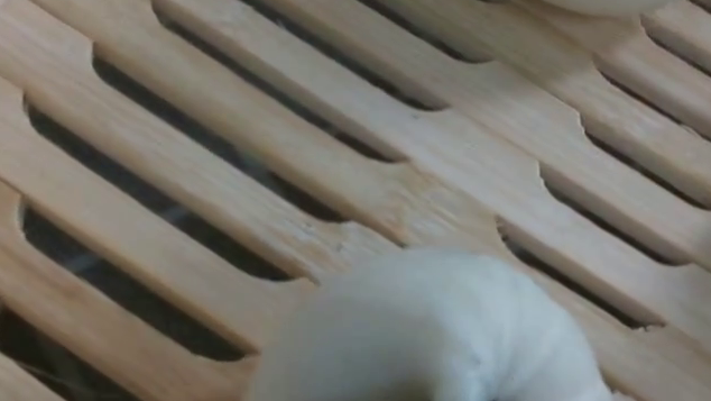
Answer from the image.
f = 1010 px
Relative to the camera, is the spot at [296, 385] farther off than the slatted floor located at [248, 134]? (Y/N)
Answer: N
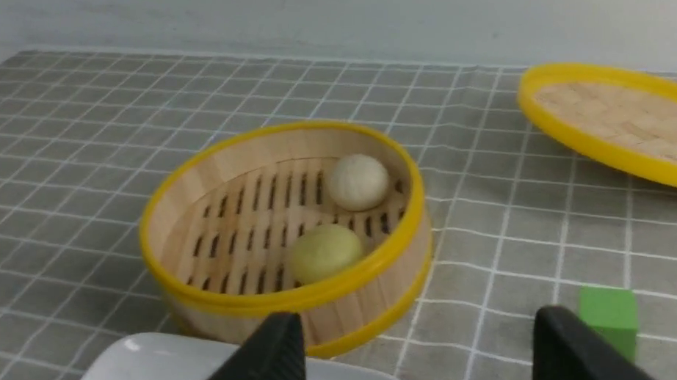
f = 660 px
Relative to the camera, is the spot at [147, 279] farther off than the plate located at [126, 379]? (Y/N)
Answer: Y
